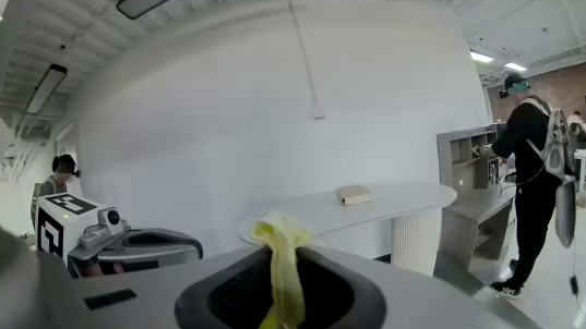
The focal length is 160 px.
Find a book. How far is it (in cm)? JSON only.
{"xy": [355, 194], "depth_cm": 86.3}
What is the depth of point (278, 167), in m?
1.173
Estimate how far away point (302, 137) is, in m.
1.155
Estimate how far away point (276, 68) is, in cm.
113.0
